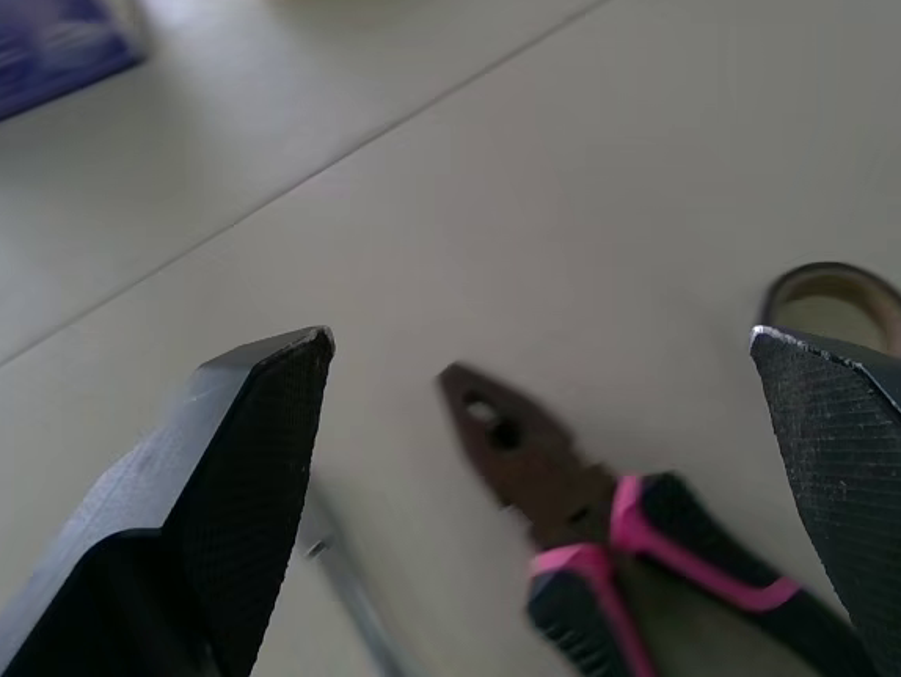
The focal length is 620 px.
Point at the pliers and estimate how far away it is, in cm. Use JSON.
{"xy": [590, 515], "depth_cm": 14.7}
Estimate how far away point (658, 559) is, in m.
0.14
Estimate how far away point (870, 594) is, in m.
0.07
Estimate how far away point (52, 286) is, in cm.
23.2
